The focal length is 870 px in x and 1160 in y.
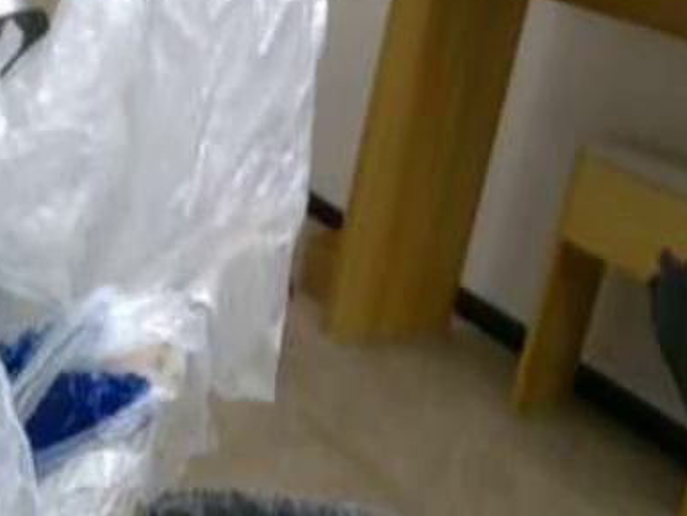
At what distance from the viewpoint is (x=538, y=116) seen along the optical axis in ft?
6.270

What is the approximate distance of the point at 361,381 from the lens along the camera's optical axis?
1.510 metres

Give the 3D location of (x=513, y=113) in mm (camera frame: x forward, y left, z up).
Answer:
(1946, -357, 233)

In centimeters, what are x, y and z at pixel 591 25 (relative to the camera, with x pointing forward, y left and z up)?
(182.0, -48.6, 34.5)

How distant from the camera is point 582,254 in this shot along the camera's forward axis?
1640mm

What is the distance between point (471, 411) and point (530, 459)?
0.130 meters

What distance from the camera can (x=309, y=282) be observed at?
5.949ft

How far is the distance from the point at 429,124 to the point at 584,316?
396 millimetres

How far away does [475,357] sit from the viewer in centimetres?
177.5

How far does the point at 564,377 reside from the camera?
170.2 cm

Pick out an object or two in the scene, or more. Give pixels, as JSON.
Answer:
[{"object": "white plastic bag", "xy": [106, 249]}]

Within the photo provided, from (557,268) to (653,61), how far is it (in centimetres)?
38.2

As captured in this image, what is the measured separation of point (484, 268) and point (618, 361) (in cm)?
34.7

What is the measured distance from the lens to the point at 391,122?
160.7 centimetres

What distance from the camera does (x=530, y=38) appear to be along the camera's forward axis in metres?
1.907
